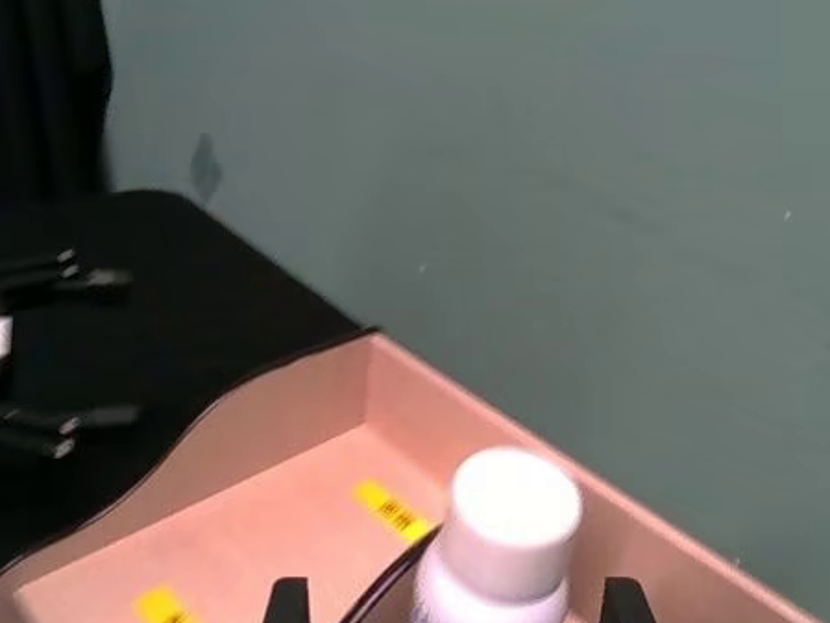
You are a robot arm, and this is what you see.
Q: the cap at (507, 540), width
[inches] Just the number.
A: 1.2
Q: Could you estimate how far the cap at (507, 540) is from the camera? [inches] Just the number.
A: 7.0
